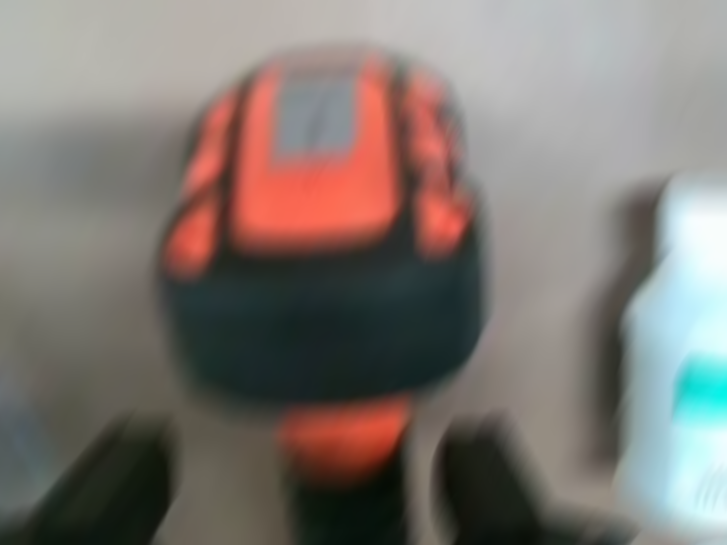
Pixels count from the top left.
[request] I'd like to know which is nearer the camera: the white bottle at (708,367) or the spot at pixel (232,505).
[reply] The white bottle at (708,367).
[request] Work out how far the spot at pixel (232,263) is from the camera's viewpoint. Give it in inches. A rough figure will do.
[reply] 4 inches.
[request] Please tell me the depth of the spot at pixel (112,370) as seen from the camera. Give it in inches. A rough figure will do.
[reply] 9 inches.
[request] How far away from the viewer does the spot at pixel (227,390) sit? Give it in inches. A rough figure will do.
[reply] 4 inches.
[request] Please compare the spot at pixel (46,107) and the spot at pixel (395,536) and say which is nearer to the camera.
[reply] The spot at pixel (395,536).
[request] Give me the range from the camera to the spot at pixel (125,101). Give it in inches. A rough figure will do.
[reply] 8 inches.
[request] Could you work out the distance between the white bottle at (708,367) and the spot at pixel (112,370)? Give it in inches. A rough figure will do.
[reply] 7 inches.
